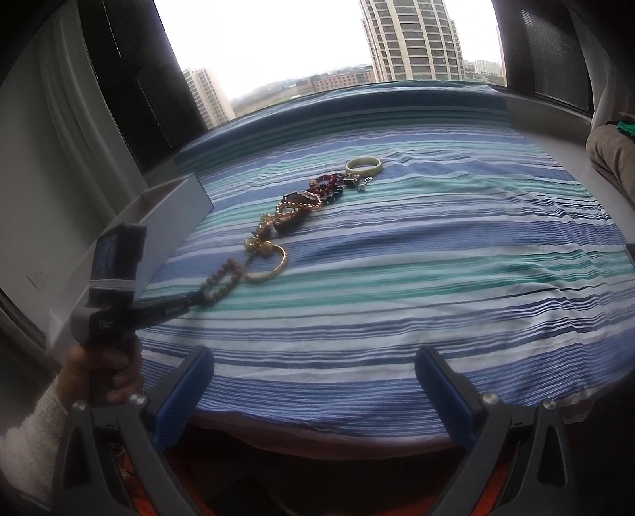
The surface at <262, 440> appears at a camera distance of 191 mm.
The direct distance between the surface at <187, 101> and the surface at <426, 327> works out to 1112 mm.
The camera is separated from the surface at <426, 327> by 213 mm.
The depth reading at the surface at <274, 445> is 189 mm.
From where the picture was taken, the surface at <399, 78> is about 659 mm away.
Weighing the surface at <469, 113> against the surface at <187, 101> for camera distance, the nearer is the surface at <469, 113>.
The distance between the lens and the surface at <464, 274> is 237 mm.
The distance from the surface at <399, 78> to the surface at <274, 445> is 1075 mm.
